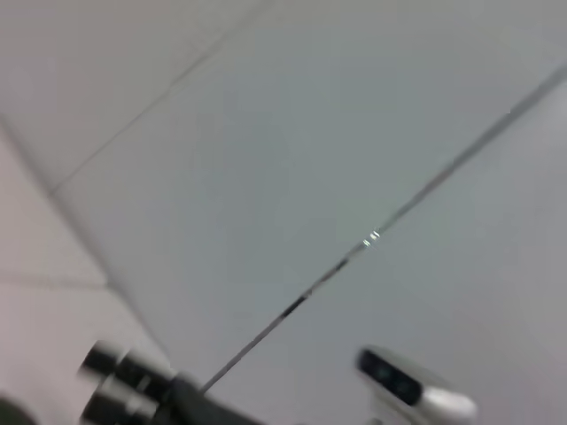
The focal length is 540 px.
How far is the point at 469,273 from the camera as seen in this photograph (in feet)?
2.150

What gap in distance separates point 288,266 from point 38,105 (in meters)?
0.441

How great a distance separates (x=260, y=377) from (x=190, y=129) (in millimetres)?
346

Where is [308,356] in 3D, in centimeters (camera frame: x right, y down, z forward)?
(3.9, 17.7, 67.7)

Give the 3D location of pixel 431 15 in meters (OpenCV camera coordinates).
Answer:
(0.199, -0.259, 0.703)

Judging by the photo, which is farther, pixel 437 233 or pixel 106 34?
pixel 106 34

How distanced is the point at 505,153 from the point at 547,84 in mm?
97

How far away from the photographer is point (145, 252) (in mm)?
735

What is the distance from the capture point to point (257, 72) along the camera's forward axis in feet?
2.438

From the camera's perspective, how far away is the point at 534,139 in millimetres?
661

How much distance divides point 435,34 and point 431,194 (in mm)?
207

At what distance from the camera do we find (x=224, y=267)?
712mm

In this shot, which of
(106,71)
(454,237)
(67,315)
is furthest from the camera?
(106,71)

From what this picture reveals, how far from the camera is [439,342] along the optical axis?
2.140 feet

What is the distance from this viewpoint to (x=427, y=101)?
69.1 cm

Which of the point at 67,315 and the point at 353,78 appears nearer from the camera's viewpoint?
the point at 67,315

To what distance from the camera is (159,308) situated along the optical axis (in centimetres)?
72.0

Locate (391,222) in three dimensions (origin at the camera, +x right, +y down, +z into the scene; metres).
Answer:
(0.143, 0.009, 0.681)

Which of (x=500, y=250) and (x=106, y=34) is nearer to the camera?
(x=500, y=250)

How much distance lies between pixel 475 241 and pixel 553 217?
3.65 inches

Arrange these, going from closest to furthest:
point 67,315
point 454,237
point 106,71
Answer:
1. point 67,315
2. point 454,237
3. point 106,71

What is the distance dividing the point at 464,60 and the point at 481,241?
229 millimetres

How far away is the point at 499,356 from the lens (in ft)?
2.097
